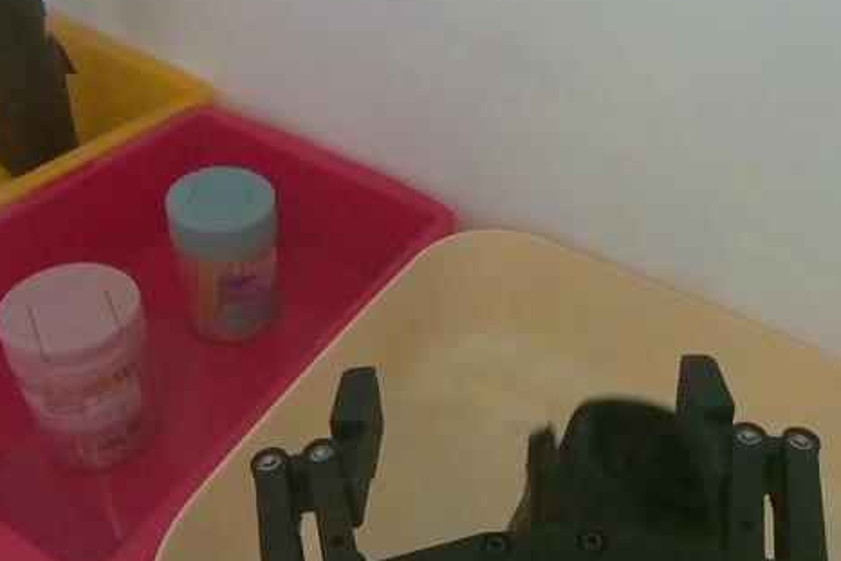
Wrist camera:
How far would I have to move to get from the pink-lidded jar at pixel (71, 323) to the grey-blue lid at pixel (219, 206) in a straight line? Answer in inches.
3.3 in.
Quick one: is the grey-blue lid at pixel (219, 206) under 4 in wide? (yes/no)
Yes.
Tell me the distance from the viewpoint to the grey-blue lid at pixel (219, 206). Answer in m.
0.327 m.
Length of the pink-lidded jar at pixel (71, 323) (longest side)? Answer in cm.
8.8 cm.
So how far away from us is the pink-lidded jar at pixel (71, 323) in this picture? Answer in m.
0.263 m.
